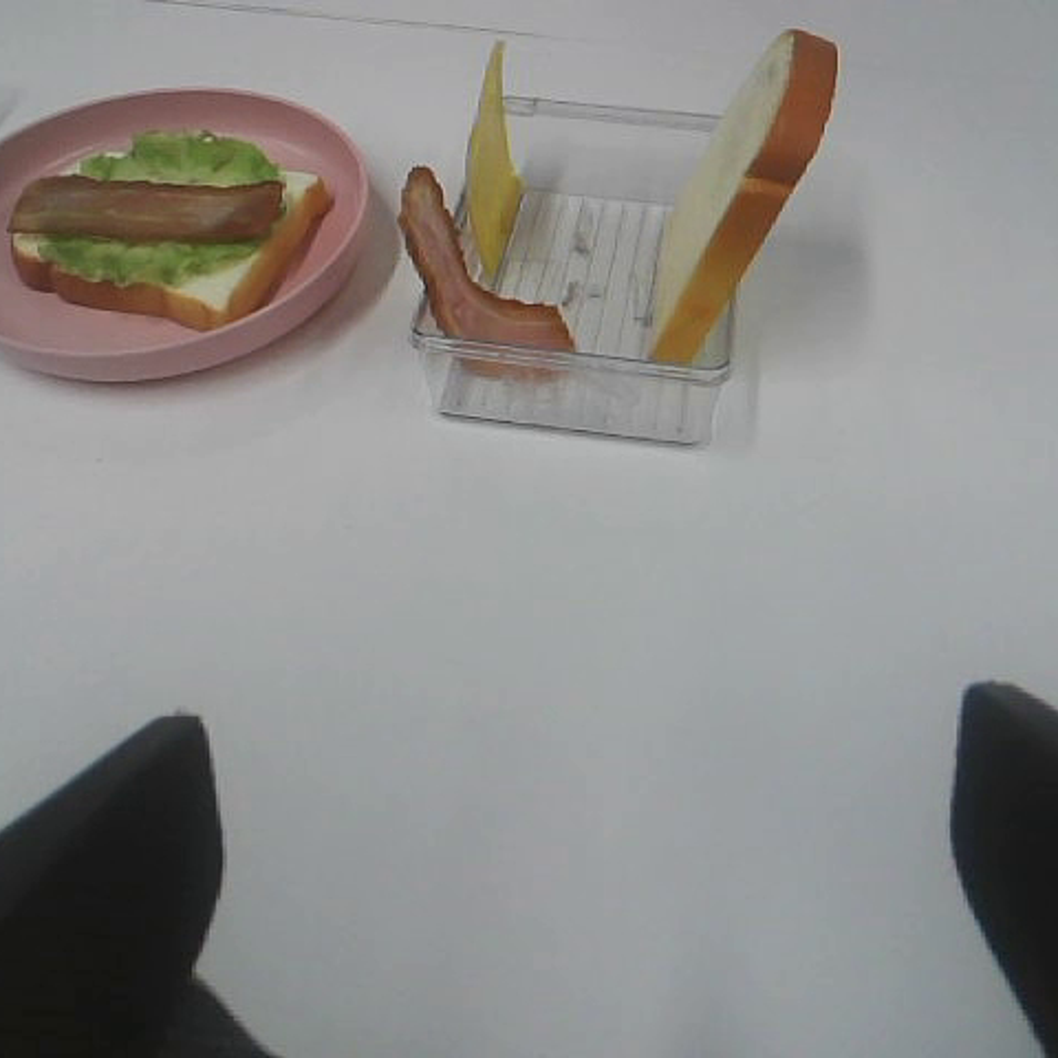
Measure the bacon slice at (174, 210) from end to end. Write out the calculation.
True size ≈ 12.4 cm
Endpoints: (17, 205), (279, 214)
Size in the image = √((279 - 17)² + (214 - 205)²) = 262 px
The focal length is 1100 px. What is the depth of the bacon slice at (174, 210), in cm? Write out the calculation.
Depth = focal length · true size / size in the image = 1100 · 12.4 / 262 = 52.1 cm
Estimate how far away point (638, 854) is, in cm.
35.7
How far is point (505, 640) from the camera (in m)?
0.410
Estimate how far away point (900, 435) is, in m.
0.479
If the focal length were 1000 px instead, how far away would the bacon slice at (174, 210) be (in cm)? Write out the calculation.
Depth = focal length · true size / size in the image = 1000 · 12.4 / 262 = 47.3 cm
